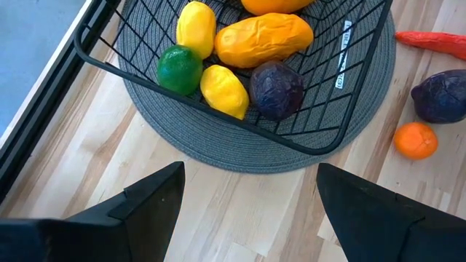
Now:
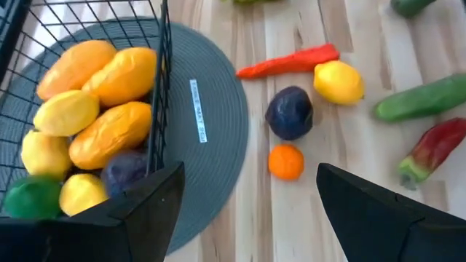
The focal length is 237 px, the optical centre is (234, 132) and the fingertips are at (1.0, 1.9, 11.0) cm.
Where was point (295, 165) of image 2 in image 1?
[429, 148]
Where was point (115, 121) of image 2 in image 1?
[276, 28]
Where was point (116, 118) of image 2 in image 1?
[278, 25]
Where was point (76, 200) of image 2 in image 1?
[219, 89]
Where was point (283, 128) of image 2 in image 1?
[434, 108]
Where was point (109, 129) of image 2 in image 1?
[268, 33]
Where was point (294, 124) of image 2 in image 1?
[453, 109]
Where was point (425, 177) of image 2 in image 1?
out of view
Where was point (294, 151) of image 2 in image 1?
[433, 134]
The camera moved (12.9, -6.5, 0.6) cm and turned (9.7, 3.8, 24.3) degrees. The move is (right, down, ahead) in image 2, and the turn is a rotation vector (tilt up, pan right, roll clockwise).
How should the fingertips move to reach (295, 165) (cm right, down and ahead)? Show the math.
Same point in image 1: (429, 148)
Lens distortion: small
With the camera's turn undone = (429, 148) rotated by (-9.7, -3.8, -24.3) degrees = (402, 111)
Disparity in x = 402 - 295 = 107 px
Pixels from centre = 402 - 234 = 168 px
Depth = (focal length * move right - pixels from centre * move ahead) / disparity = (237 * 12.9 - 168 * 0.6) / 107 = (3057.3 - 100.8) / 107 = 2956.5 / 107 = 27.6 cm
Right of the camera = (x - centre x) * depth / focal length = (295 - 234) * 27.6 / 237 = 7.1 cm
Down from the camera = (y - centre y) * depth / focal length = (165 - 132) * 27.6 / 237 = 3.8 cm
From the fingertips = (right, down, depth) - fingertips = (7.1, 3.8, 27.6) - (1.0, 1.9, 11.0) = (6.1, 1.9, 16.6) cm
Between the fingers? no
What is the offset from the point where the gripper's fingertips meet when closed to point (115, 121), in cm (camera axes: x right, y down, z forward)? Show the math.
Same point in image 1: (276, 28)
Lens distortion: small
With the camera's turn undone = (276, 28) rotated by (-9.7, -3.8, -24.3) degrees = (223, 68)
Disparity in x = 223 - 115 = 108 px
Pixels from centre = 223 - 234 = -11 px
Depth = (focal length * move right - pixels from centre * move ahead) / disparity = (237 * 12.9 - (-11) * 0.6) / 108 = (3057.3 - (-6.6)) / 108 = 3063.9 / 108 = 28.4 cm
Right of the camera = (x - centre x) * depth / focal length = (115 - 234) * 28.4 / 237 = -14.3 cm
Down from the camera = (y - centre y) * depth / focal length = (121 - 132) * 28.4 / 237 = -1.3 cm
From the fingertips = (right, down, depth) - fingertips = (-14.3, -1.3, 28.4) - (1.0, 1.9, 11.0) = (-15.3, -3.2, 17.4) cm
Between the fingers? no
